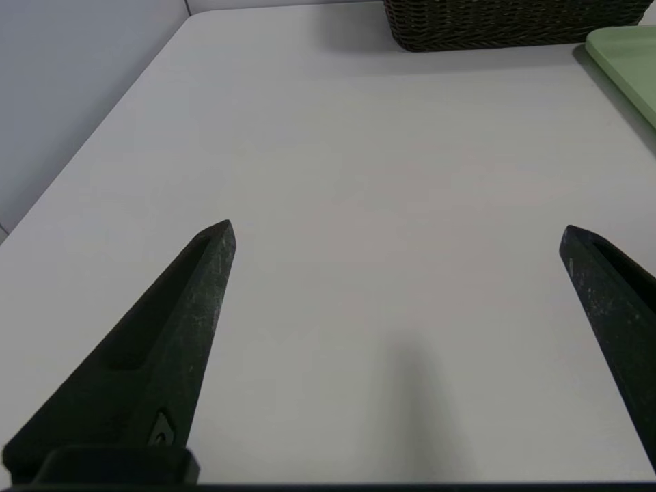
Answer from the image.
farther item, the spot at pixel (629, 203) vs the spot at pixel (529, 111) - the spot at pixel (529, 111)
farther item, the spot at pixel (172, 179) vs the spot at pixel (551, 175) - the spot at pixel (172, 179)
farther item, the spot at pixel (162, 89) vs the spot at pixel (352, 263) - the spot at pixel (162, 89)
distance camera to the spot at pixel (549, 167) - 27.9 cm
